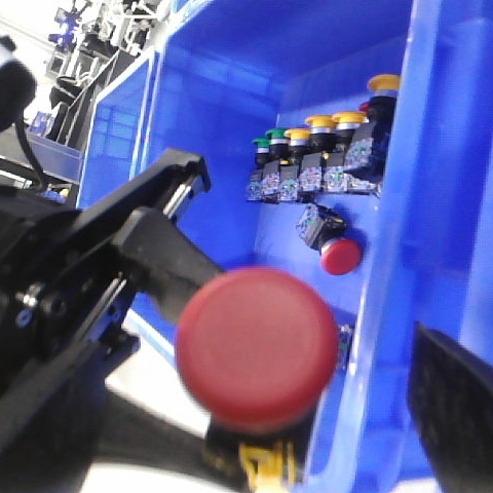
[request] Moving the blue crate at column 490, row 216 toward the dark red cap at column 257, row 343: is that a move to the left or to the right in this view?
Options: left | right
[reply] left
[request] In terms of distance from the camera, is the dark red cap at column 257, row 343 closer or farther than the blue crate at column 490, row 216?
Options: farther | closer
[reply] closer
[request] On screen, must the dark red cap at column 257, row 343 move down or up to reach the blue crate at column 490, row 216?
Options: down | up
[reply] up
